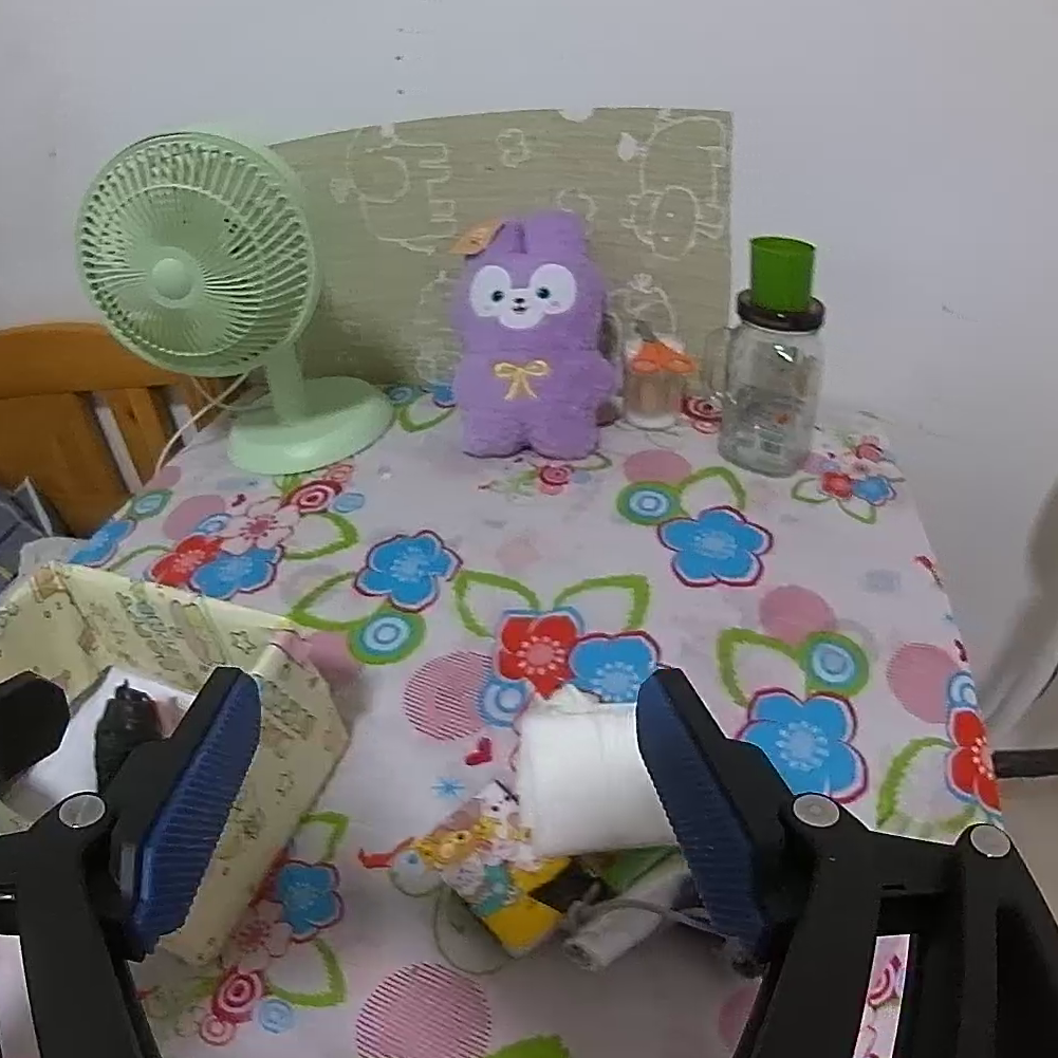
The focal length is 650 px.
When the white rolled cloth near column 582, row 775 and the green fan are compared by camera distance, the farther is the green fan.
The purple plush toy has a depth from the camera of 0.518 m.
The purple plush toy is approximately 0.124 m in width.
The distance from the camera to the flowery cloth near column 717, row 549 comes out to 0.432 m.
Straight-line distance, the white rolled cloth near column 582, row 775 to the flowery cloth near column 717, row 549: 0.235 m.
